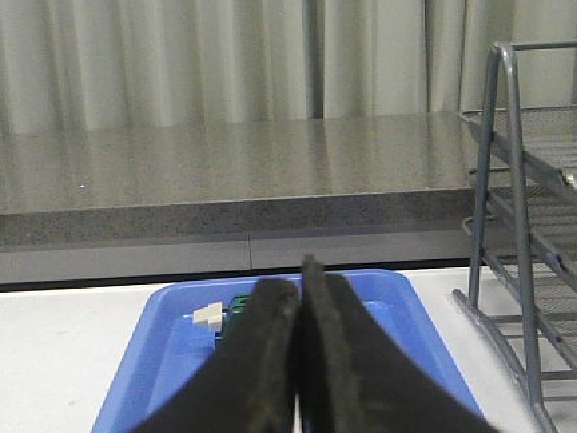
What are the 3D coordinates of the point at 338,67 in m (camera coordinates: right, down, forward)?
(0.100, -0.298, 1.291)

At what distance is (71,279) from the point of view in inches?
30.89

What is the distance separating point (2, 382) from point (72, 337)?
86mm

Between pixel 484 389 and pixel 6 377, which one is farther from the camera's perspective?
pixel 6 377

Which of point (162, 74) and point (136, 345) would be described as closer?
point (136, 345)

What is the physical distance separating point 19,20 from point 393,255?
3.050 feet

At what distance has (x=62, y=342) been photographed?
0.647 meters

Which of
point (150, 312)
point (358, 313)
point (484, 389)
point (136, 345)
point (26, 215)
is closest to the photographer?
point (358, 313)

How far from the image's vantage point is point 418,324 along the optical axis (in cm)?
57.5

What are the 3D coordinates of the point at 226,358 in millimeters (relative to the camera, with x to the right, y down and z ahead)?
(-8, 19, 91)

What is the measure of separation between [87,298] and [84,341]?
0.343ft

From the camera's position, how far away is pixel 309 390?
105mm

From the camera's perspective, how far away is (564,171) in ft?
1.319

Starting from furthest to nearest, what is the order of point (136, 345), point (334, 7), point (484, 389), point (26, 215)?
1. point (334, 7)
2. point (26, 215)
3. point (136, 345)
4. point (484, 389)

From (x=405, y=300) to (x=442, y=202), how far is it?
0.164m

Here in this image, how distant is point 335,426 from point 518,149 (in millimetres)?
423

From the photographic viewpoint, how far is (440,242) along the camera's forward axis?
2.501 feet

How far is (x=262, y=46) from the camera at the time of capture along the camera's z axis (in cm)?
129.5

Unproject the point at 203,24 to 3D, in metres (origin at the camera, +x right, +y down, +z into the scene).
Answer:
(-0.169, -0.381, 1.282)

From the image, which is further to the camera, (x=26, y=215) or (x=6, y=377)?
(x=26, y=215)

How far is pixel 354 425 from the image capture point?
72mm

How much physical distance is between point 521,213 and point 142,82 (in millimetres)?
1001

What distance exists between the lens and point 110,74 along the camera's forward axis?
130.6cm
